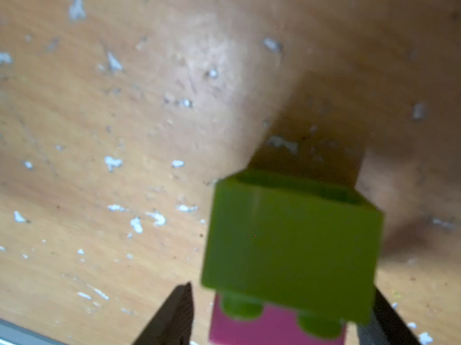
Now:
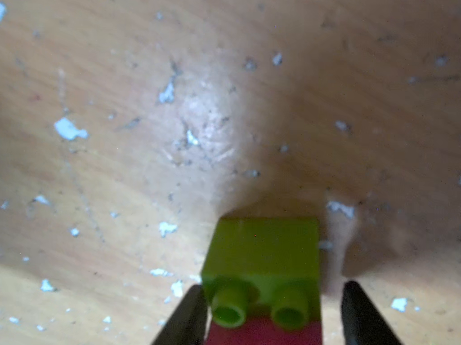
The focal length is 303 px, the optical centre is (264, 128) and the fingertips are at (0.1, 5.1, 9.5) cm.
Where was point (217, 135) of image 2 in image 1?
[140, 58]
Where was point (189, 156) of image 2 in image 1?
[116, 82]
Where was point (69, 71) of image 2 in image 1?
out of view
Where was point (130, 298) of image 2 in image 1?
[96, 232]
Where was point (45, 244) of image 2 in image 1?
[6, 176]
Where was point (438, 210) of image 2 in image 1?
[391, 149]
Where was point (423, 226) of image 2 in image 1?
[376, 167]
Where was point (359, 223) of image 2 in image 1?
[305, 162]
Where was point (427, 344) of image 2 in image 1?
[390, 291]
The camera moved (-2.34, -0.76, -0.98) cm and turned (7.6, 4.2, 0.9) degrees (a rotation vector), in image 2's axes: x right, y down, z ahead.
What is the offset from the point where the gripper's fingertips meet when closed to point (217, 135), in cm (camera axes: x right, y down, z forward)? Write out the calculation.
Same point in image 1: (140, 58)
Lens distortion: small
With the camera's turn undone = (140, 58) rotated by (-7.6, -4.2, -0.9) degrees = (115, 100)
Shift in x = 115 − 217 = -102 px
Pixels from centre = 115 − 264 = -149 px
Depth = (focal length × move right − pixels from centre × move ahead) / shift = (303 × (-2.34) − (-149) × (-0.98)) / (-102) = (-709.02 − 146.02) / (-102) = -855.04 / (-102) = 8.4 cm
Right of the camera = (x − centre x) × depth / focal length = (217 − 264) × 8.4 / 303 = -1.3 cm
Down from the camera = (y − centre y) × depth / focal length = (135 − 128) × 8.4 / 303 = 0.2 cm
Offset = (right, down, depth) − fingertips = (-1.3, 0.2, 8.4) − (0.1, 5.1, 9.5) = (-1.4, -4.9, -1.1) cm
Would closing now pinch that exact spot? no
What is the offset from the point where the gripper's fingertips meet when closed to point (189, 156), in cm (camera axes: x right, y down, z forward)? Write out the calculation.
Same point in image 1: (116, 82)
Lens distortion: small
With the camera's turn undone = (116, 82) rotated by (-7.6, -4.2, -0.9) degrees = (89, 124)
Shift in x = 89 − 189 = -100 px
Pixels from centre = 89 − 264 = -175 px
Depth = (focal length × move right − pixels from centre × move ahead) / shift = (303 × (-2.34) − (-175) × (-0.98)) / (-100) = (-709.02 − 171.5) / (-100) = -880.52 / (-100) = 8.8 cm
Right of the camera = (x − centre x) × depth / focal length = (189 − 264) × 8.8 / 303 = -2.2 cm
Down from the camera = (y − centre y) × depth / focal length = (156 − 128) × 8.8 / 303 = 0.8 cm
Offset = (right, down, depth) − fingertips = (-2.2, 0.8, 8.8) − (0.1, 5.1, 9.5) = (-2.3, -4.3, -0.7) cm
Would closing now pinch that exact spot? no
